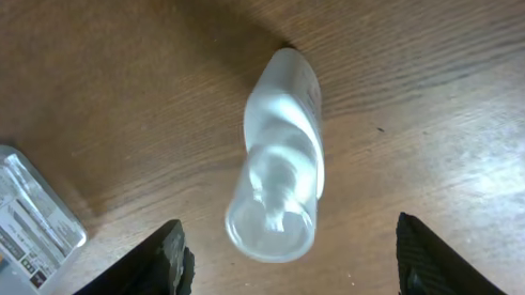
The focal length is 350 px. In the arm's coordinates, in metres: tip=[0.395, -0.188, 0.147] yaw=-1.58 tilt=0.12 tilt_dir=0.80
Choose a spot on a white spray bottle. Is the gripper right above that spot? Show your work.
White spray bottle: pixel (280, 156)
Going straight down, the gripper lands at: (282, 196)
Gap right in the picture ≈ -0.002 m
Gap up in the picture ≈ 0.005 m
Picture right, in the arm's axes = (cos(yaw), sin(yaw)) = (cos(-1.58), sin(-1.58)) = (-0.009, -1.000)
Picture up, in the arm's axes = (-sin(yaw), cos(yaw)) = (1.000, -0.009)
Move = gap right · picture right + gap up · picture up = -0.002 · (-0.009, -1.000) + 0.005 · (1.000, -0.009) = (0.005, 0.002) m
Target = tip + move = (0.395, -0.188) + (0.005, 0.002) = (0.400, -0.186) m
Distance to move = √(0.005² + 0.002²) = 0.005 m
Lined up (within 0.02 m)? 0.005 < 0.02, so yes
